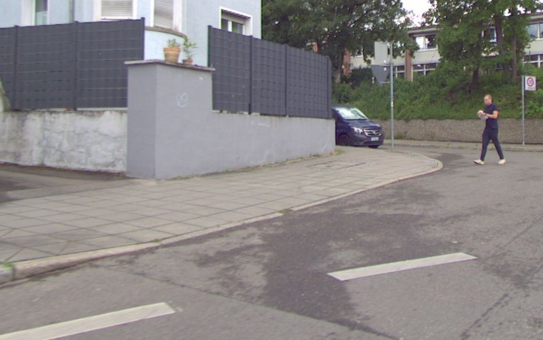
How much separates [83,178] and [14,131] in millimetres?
2672

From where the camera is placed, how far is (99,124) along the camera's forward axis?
40.8 feet

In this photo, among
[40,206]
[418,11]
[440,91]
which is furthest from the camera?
[418,11]

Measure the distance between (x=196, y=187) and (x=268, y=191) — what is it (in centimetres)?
138

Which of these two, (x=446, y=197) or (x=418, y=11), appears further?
(x=418, y=11)

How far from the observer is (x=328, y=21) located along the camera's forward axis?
3674 centimetres

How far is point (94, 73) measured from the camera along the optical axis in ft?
41.0

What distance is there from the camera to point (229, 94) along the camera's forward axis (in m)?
13.4

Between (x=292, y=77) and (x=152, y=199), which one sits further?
(x=292, y=77)

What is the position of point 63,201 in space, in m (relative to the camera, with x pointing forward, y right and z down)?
(8.98, -3.09, 0.42)

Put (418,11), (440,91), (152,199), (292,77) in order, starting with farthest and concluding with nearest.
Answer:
(418,11) > (440,91) > (292,77) > (152,199)

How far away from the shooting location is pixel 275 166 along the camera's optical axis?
14170 mm

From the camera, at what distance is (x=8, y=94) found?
526 inches

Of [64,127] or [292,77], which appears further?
[292,77]

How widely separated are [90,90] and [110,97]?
0.53 meters

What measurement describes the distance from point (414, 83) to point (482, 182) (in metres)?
25.3

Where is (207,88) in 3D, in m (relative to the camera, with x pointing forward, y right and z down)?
(12.56, -1.37, -1.73)

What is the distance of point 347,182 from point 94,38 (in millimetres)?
6189

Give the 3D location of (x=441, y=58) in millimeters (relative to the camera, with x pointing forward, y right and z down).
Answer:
(30035, 9247, -5790)

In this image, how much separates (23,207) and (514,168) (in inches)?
417

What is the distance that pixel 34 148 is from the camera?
12777mm

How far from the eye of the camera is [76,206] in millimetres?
8527

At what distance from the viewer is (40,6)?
17.6 m
